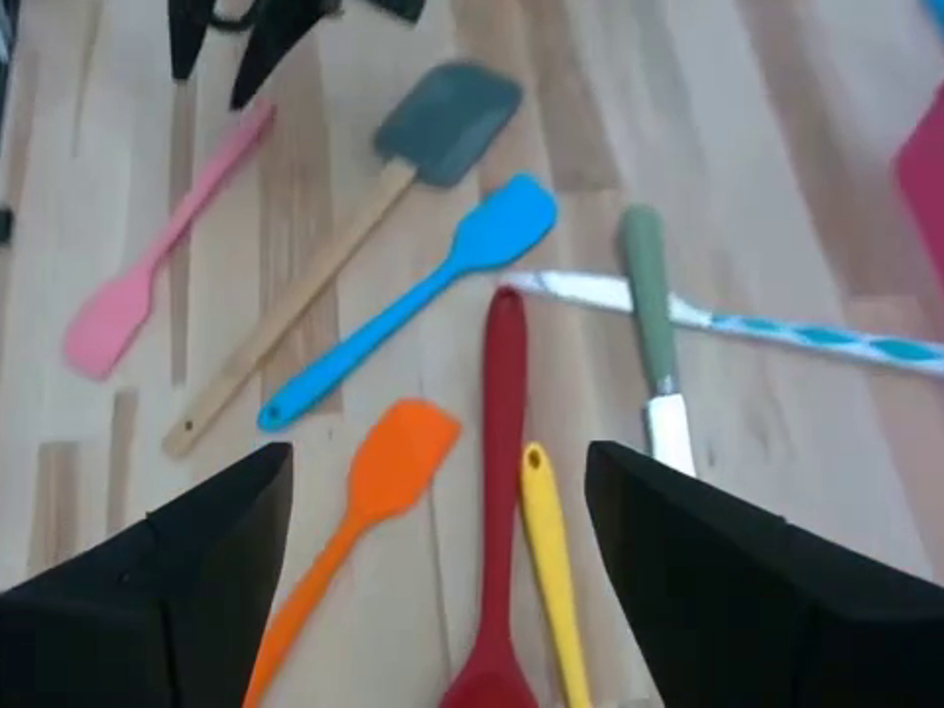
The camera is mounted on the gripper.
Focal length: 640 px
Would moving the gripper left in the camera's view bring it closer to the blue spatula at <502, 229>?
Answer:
no
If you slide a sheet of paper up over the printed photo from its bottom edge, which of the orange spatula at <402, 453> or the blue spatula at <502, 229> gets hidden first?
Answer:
the orange spatula
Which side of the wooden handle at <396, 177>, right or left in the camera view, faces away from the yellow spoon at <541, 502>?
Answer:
left
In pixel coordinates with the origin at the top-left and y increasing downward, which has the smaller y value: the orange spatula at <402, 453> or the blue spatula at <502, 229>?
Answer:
the blue spatula
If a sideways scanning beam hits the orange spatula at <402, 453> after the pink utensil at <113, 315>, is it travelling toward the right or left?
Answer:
right
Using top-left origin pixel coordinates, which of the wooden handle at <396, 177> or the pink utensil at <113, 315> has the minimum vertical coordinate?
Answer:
the wooden handle
